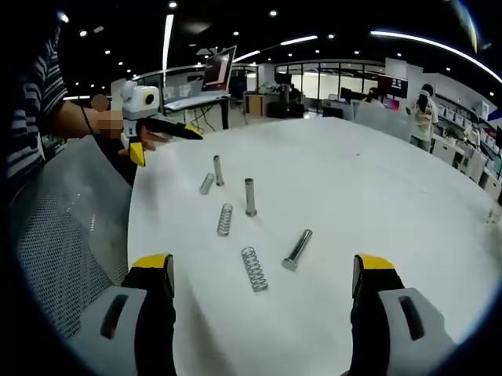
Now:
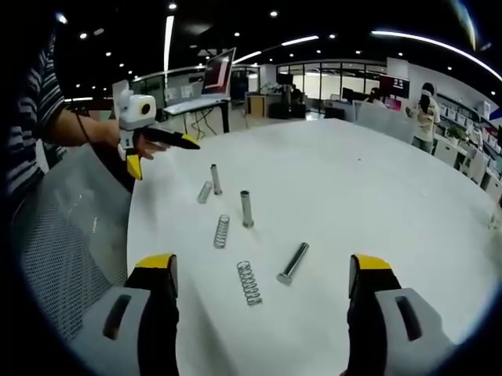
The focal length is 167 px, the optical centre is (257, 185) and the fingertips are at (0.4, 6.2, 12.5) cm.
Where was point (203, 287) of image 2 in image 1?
[206, 275]
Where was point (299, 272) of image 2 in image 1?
[303, 258]
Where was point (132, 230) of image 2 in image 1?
[133, 222]
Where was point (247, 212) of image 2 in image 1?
[250, 201]
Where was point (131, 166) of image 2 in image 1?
[134, 153]
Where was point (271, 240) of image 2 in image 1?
[275, 228]
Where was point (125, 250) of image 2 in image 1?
[124, 242]
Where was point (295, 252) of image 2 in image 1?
[299, 238]
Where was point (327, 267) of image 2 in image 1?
[330, 254]
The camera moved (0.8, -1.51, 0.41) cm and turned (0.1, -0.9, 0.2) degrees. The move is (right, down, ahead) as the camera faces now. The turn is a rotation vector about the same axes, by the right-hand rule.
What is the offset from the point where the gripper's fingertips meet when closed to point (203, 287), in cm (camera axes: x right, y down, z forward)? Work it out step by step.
Same point in image 1: (206, 275)
Lens distortion: too large to triangulate
Depth by eye ≈ 15.4 cm
Right of the camera ≈ -6.1 cm
Down from the camera ≈ 11.4 cm
From the fingertips = (right, down, depth) - fingertips = (-6.1, 11.4, 15.4) - (0.4, 6.2, 12.5) = (-6.5, 5.2, 2.9) cm
Between the fingers? no
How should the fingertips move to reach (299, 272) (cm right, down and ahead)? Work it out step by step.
Same point in image 1: (303, 258)
Lens distortion: too large to triangulate
Depth by eye ≈ 16.8 cm
Right of the camera ≈ 4.7 cm
Down from the camera ≈ 9.9 cm
From the fingertips = (right, down, depth) - fingertips = (4.7, 9.9, 16.8) - (0.4, 6.2, 12.5) = (4.3, 3.7, 4.3) cm
Between the fingers? no
